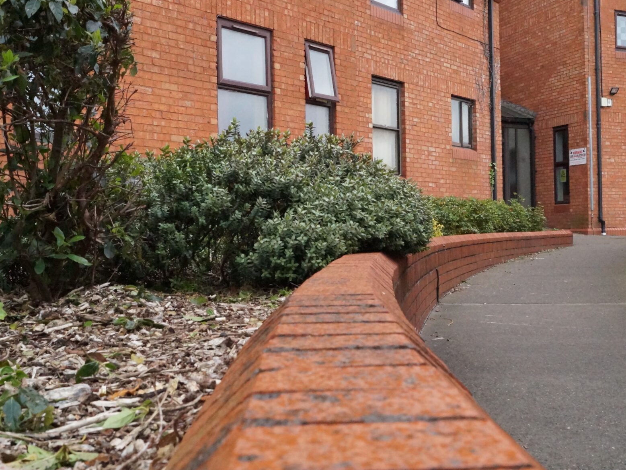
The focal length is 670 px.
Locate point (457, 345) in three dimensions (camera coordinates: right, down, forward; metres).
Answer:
(1.02, 0.77, 4.67)

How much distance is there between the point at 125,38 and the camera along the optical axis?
12.6 ft

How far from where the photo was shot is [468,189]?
1378 centimetres

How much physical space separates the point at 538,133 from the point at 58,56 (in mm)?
18214

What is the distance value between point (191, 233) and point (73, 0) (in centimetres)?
179

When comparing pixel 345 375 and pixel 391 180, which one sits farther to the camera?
pixel 391 180

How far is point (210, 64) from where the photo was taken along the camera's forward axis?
8.59 meters

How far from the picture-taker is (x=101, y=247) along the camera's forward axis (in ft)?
13.2

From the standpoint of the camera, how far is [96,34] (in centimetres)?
344

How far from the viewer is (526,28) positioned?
19.9 m

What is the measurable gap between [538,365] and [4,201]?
3137 mm

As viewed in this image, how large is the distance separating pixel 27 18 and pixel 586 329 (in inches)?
166

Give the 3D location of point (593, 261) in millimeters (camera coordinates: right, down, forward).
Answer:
(4209, 396, 9847)

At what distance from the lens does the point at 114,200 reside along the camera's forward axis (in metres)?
4.11

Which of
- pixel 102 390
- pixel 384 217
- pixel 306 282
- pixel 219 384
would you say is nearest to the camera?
pixel 219 384

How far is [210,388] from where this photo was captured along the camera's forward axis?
2066 millimetres

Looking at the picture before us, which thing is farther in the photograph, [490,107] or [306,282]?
[490,107]

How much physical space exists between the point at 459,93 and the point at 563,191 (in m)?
6.83

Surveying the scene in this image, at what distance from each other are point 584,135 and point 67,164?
17.1 metres

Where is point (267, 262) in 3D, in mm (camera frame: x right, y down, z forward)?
(-287, 179, 4349)

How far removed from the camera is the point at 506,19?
20.7 meters

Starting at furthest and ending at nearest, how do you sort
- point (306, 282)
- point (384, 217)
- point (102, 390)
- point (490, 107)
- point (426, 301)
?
point (490, 107)
point (426, 301)
point (384, 217)
point (306, 282)
point (102, 390)

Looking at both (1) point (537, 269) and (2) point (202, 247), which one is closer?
(2) point (202, 247)
